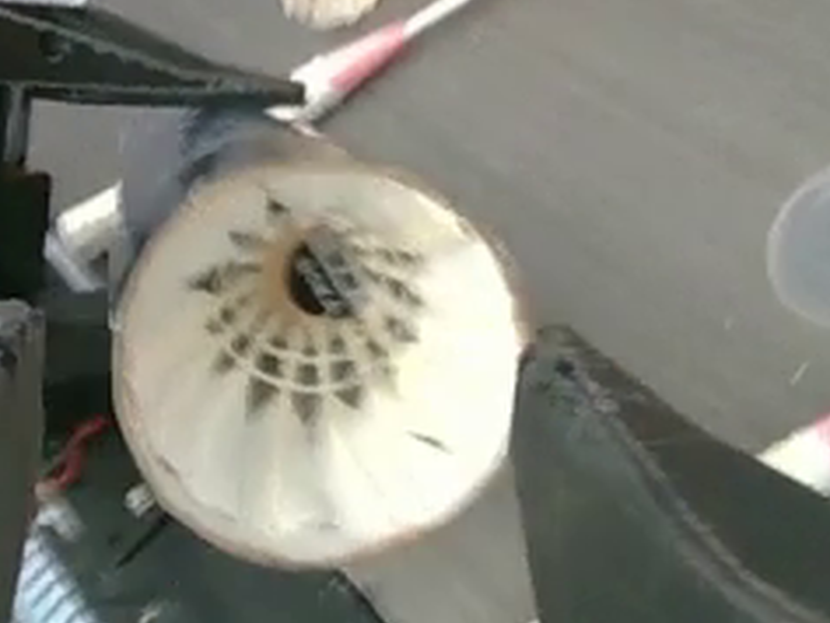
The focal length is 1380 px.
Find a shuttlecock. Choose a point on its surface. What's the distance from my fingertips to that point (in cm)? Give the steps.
Where the fingertips would meet: pixel (270, 353), depth ≈ 14.9 cm
Shuttlecock: pixel (316, 344), depth ≈ 22.3 cm
Ahead = object depth − fingertip depth = 22.3 − 14.9 = 7.4 cm
Right of the fingertips ≈ 0.6 cm
Down from the fingertips ≈ 0.7 cm
Distance = √(ahead² + right² + down²) = √(7.4² + 0.6² + 0.7²) = 7.5 cm
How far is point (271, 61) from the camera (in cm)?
73.4
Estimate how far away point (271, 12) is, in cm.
75.3
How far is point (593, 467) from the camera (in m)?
0.115
